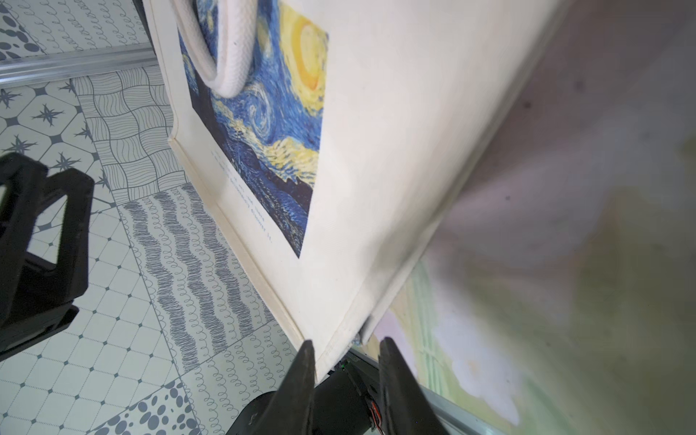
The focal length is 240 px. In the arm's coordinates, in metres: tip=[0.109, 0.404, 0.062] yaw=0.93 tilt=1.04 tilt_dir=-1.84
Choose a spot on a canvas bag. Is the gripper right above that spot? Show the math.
Canvas bag: pixel (327, 164)
Where the gripper would land: (434, 288)
Gap right in the image ~ -0.056 m
Gap up in the image ~ 0.039 m
Image right, in the arm's axes = (cos(yaw), sin(yaw)) = (cos(0.93), sin(0.93)) = (0.598, 0.802)
Image up, in the arm's axes = (-sin(yaw), cos(yaw)) = (-0.802, 0.598)
Move = gap right * image right + gap up * image up = -0.056 * (0.598, 0.802) + 0.039 * (-0.802, 0.598) = (-0.065, -0.022) m
Goal = tip + move = (0.109, 0.404) + (-0.065, -0.022) = (0.044, 0.382) m
Length of the move = sqrt((-0.065)**2 + (-0.022)**2) = 0.069 m
Lined up (within 0.02 m)? 0.069 >= 0.02, so no
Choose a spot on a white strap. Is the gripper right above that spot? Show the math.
White strap: pixel (223, 77)
Where the gripper would land: (434, 288)
Gap right in the image ~ -0.138 m
Gap up in the image ~ 0.055 m
Image right, in the arm's axes = (cos(yaw), sin(yaw)) = (cos(0.93), sin(0.93)) = (0.598, 0.802)
Image up, in the arm's axes = (-sin(yaw), cos(yaw)) = (-0.802, 0.598)
Move = gap right * image right + gap up * image up = -0.138 * (0.598, 0.802) + 0.055 * (-0.802, 0.598) = (-0.127, -0.078) m
Goal = tip + move = (0.109, 0.404) + (-0.127, -0.078) = (-0.018, 0.326) m
Length of the move = sqrt((-0.127)**2 + (-0.078)**2) = 0.149 m
Lined up (within 0.02 m)? 0.149 >= 0.02, so no
